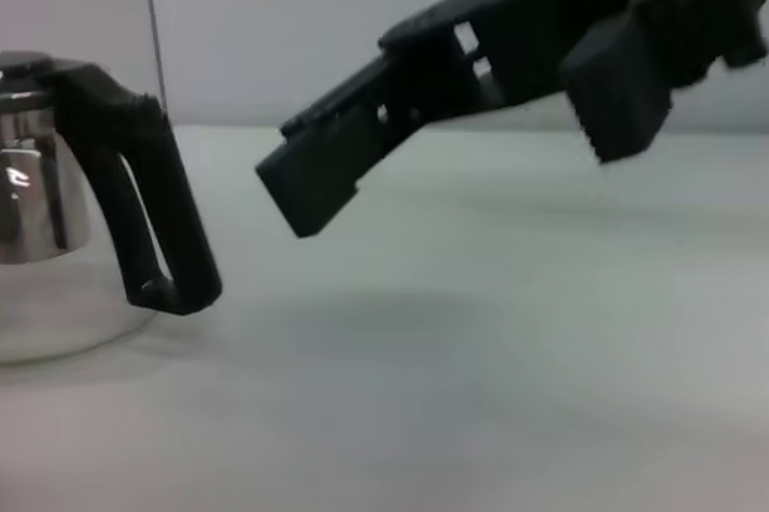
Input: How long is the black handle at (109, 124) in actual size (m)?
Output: about 0.109 m
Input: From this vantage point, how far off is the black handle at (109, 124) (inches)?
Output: about 13.9 in
